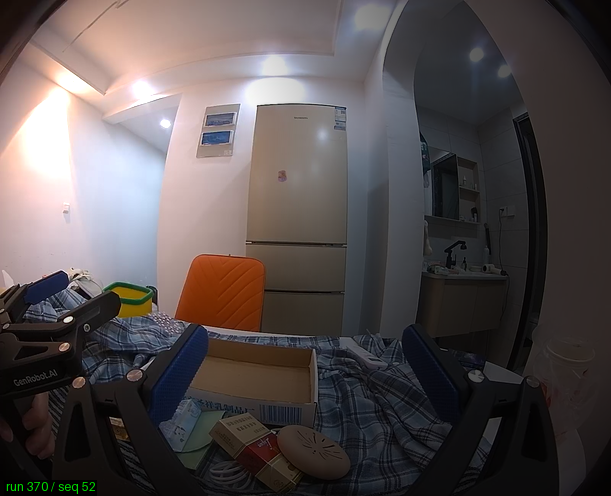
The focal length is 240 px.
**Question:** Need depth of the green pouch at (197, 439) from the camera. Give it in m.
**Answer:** 0.17

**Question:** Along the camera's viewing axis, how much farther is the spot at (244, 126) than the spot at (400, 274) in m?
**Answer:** 0.37

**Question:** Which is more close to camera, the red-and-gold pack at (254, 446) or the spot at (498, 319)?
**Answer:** red-and-gold pack at (254, 446)

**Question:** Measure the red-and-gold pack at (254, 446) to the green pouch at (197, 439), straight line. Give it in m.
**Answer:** 0.08

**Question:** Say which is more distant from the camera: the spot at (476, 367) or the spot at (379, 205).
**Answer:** spot at (379, 205)

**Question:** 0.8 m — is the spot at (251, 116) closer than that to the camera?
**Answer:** no

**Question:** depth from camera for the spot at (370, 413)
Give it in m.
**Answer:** 0.27

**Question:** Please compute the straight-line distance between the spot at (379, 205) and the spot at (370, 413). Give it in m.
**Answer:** 1.33

